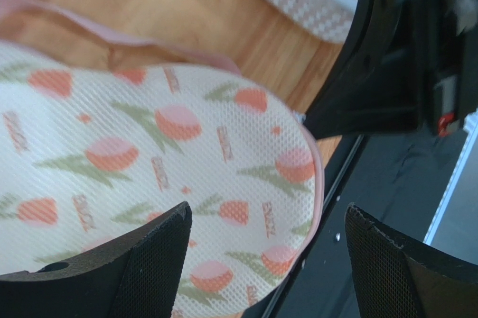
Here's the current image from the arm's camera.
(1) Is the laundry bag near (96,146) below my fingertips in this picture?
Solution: no
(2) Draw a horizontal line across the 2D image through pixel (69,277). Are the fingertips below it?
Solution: no
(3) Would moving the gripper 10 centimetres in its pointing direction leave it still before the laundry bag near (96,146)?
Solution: no
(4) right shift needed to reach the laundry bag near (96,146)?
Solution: no
